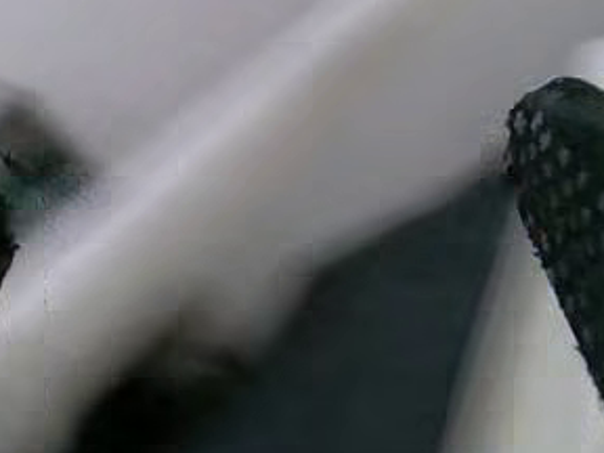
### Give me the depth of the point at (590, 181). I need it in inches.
That's 3.5 in.

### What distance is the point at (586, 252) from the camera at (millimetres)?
89 mm, roughly.

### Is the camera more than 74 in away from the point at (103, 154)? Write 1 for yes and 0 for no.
0

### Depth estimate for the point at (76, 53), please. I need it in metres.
Maybe 0.828 m.

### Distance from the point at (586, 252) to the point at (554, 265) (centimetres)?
Around 0.8 cm, point to point.

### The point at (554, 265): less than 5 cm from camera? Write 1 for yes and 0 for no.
0

